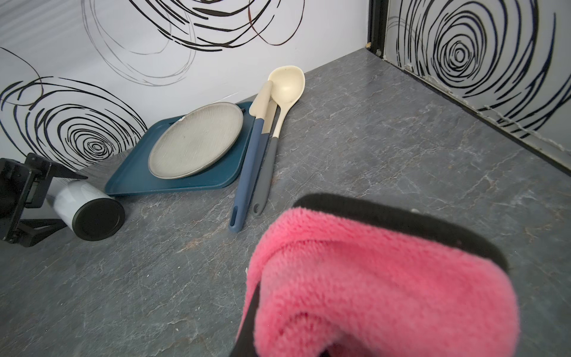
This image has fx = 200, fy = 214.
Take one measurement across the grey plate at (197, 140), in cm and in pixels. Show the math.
Real span ≈ 20.0 cm
Opposite edges: (151, 173), (241, 110)
Span in pixels = √((241 - 151)² + (173 - 110)²) = 110 px
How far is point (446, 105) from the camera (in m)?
0.290
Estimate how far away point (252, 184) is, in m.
0.288
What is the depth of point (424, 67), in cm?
39.8
